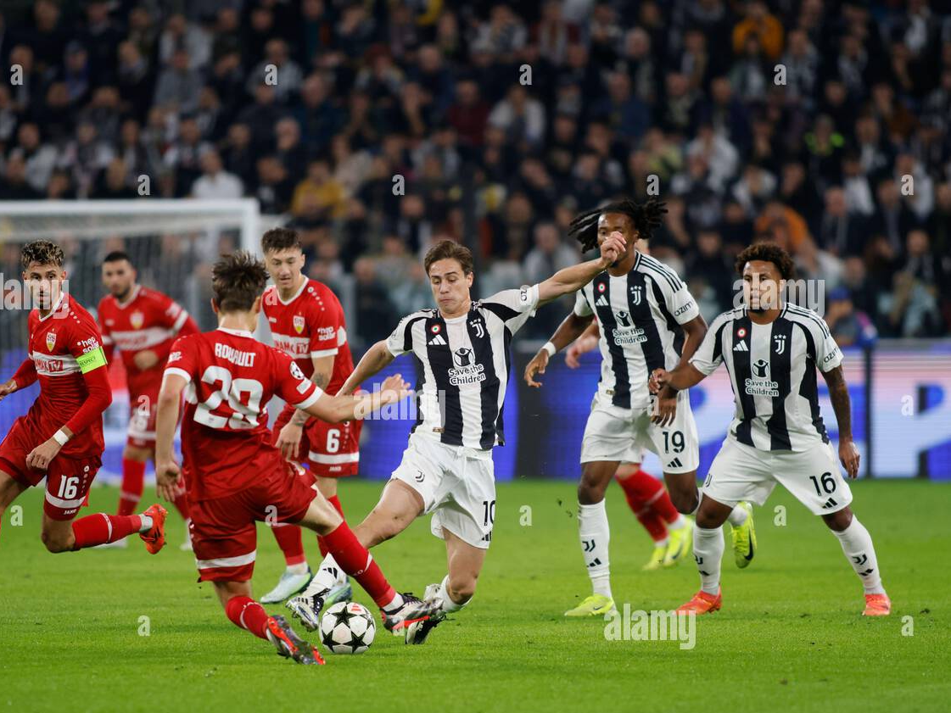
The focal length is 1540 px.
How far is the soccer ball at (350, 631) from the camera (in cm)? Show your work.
Endpoints: (317, 628), (376, 628)
Actual size ≈ 26.7 cm
Apparent size = 376 - 317 = 59 px
Depth = focal length · actual size / apparent size = 1540 · 26.7 / 59 = 696.9 cm
